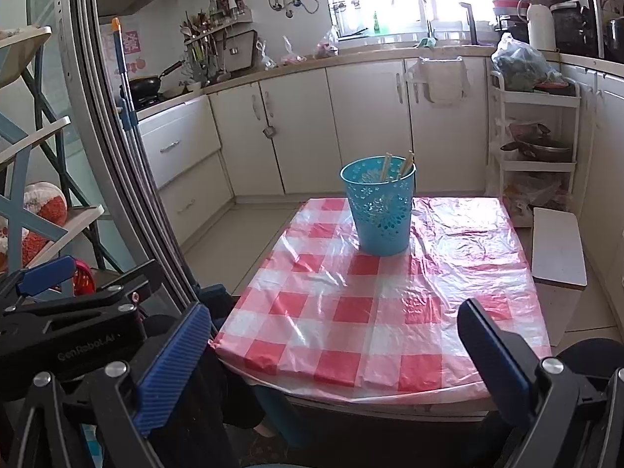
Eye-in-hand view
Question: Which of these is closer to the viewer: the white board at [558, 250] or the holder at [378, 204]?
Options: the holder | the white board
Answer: the holder

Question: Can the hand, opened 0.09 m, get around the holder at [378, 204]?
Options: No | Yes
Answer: No

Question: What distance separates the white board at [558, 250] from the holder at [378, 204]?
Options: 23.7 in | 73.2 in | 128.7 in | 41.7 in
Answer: 23.7 in

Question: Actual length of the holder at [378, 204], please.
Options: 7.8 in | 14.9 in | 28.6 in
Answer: 7.8 in

